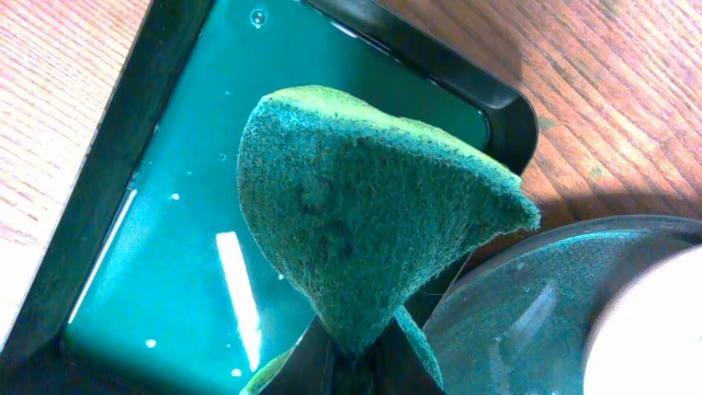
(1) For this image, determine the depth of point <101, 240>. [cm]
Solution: 21.0cm
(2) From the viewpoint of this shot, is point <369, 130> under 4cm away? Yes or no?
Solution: no
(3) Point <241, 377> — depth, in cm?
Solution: 23.8cm
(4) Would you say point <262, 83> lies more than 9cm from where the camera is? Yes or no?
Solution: yes
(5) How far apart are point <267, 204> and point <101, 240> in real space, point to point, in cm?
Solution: 18.4cm
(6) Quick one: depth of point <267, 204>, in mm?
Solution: 82mm
